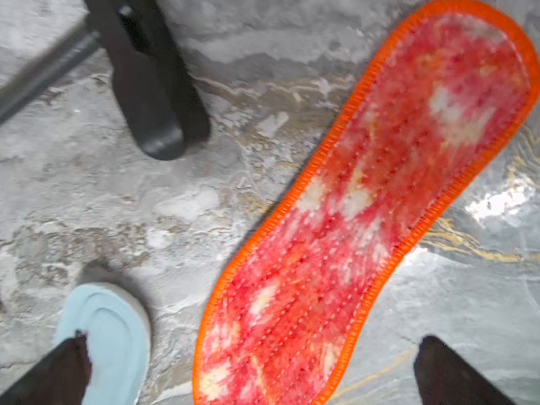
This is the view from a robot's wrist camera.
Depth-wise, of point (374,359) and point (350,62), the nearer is point (350,62).
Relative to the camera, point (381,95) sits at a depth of fourteen centimetres.
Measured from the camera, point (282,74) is fifteen centimetres away.
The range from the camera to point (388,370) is eighteen centimetres.
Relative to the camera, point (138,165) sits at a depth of nineteen centimetres.
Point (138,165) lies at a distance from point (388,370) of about seventeen centimetres.
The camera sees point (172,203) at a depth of nineteen centimetres.
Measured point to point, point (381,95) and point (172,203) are twelve centimetres apart.
